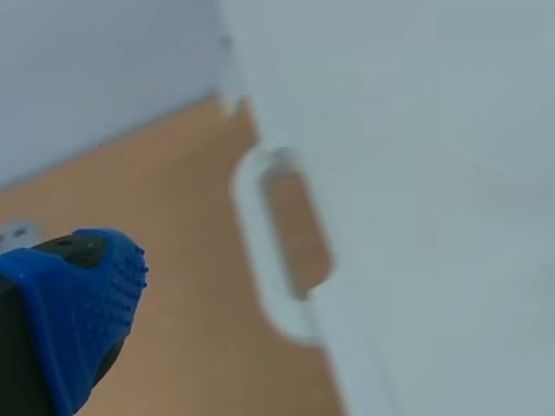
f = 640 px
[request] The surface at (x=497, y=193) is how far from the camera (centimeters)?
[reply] 32.8 cm
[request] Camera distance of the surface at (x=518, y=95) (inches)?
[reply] 14.2 in
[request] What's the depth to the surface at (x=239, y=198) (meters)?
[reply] 0.398 m
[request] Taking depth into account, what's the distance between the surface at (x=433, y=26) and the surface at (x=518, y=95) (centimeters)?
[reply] 8.4 cm
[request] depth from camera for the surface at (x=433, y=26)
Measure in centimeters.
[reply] 41.3 cm
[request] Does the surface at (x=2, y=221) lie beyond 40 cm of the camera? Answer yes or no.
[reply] yes
